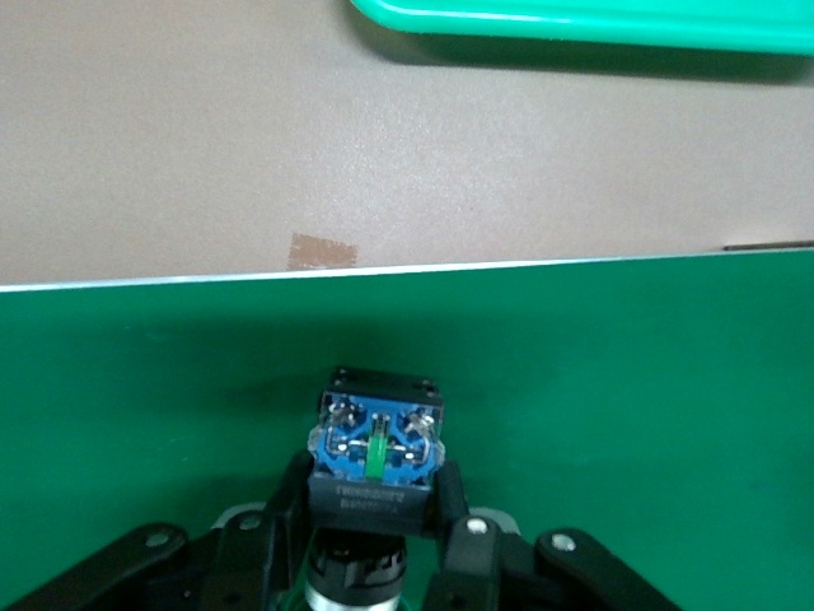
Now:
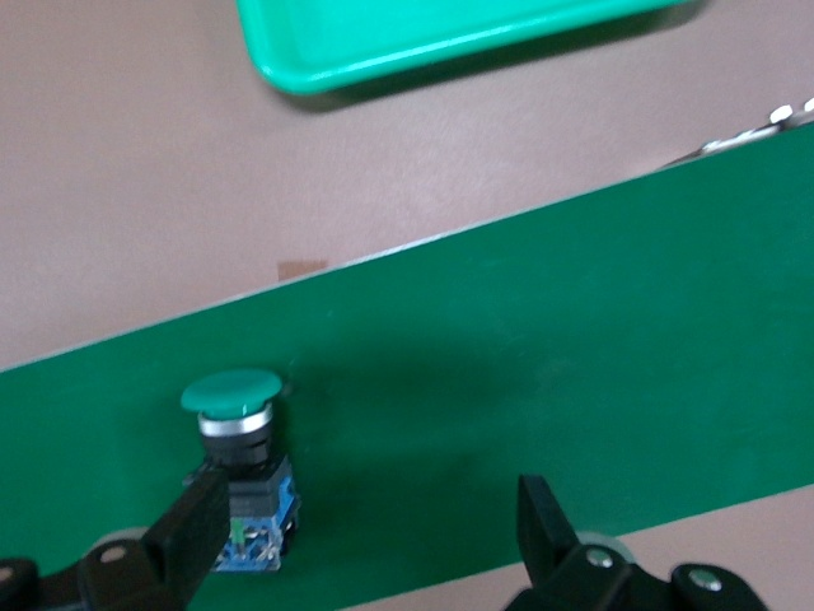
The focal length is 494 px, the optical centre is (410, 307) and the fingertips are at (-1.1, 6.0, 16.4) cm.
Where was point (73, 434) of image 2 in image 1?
out of view
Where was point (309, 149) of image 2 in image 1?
[370, 102]
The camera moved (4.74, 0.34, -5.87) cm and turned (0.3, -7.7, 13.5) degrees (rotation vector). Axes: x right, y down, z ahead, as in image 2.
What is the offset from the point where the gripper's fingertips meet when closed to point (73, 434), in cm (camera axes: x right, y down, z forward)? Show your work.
Same point in image 1: out of view, so can't triangulate
Depth by eye: about 21.9 cm
Right of the camera: about -15.2 cm
Down from the camera: about 5.7 cm
From the fingertips = (right, down, depth) - fingertips = (-15.2, 5.7, 21.9) - (-1.1, 6.0, 16.4) = (-14.1, -0.3, 5.5) cm
Would the fingertips close on that exact spot? no
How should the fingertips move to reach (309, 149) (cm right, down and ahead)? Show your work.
Same point in image 1: (370, 102)
Lens distortion: small
Corrected for the turn = (370, 102) rotated by (-0.3, 7.7, -13.5) degrees = (390, 114)
Disparity in x = 390 - 309 = 81 px
Pixels from centre = 390 - 410 = -20 px
Depth = (focal length * move right - pixels from centre * move ahead) / disparity = (494 * 4.74 - (-20) * (-5.87)) / 81 = (2341.56 - 117.4) / 81 = 2224.16 / 81 = 27.5 cm
Right of the camera = (x - centre x) * depth / focal length = (309 - 410) * 27.5 / 494 = -5.6 cm
Down from the camera = (y - centre y) * depth / focal length = (149 - 307) * 27.5 / 494 = -8.8 cm
From the fingertips = (right, down, depth) - fingertips = (-5.6, -8.8, 27.5) - (-1.1, 6.0, 16.4) = (-4.5, -14.8, 11.1) cm
Would the fingertips close on that exact spot? no
